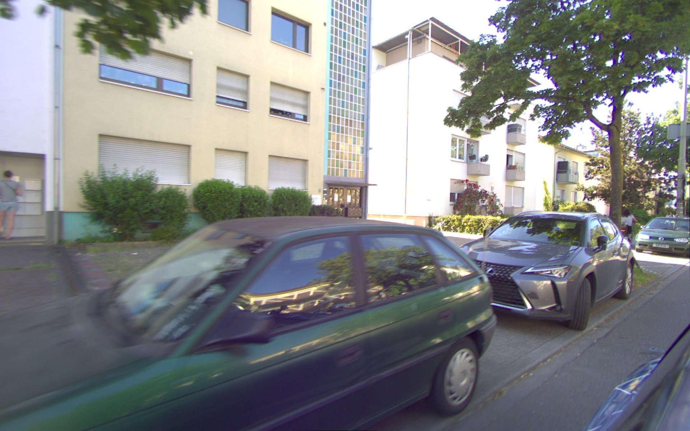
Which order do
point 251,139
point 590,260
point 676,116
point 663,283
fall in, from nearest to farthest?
point 590,260, point 663,283, point 251,139, point 676,116

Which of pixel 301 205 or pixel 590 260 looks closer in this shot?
pixel 590 260

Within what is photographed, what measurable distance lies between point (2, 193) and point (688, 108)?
95.5 ft

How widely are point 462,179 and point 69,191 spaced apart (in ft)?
69.4

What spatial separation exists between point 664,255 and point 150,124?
18048mm

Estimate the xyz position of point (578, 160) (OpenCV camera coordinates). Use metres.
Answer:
(26.33, -5.46, 39.37)

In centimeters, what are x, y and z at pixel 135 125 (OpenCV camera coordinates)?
(-620, -252, 1081)

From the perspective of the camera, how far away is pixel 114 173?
34.8 ft

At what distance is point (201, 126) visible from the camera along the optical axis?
475 inches

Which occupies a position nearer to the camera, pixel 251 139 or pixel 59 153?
pixel 59 153

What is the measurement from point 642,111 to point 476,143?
19.4 meters

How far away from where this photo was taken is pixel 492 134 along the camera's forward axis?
25.3 metres

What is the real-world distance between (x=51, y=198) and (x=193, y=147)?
13.4ft

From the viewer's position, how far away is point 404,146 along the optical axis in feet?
74.5

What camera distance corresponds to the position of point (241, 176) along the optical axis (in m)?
13.3

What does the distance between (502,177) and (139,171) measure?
24840mm

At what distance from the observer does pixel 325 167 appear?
15581mm

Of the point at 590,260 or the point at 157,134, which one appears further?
the point at 157,134

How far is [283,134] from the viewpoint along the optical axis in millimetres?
14138

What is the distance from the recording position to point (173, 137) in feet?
37.7

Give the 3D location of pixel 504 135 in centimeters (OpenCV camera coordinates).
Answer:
(1266, -566, 2753)

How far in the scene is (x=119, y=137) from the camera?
10740 mm

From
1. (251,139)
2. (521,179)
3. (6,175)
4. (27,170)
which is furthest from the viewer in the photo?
(521,179)
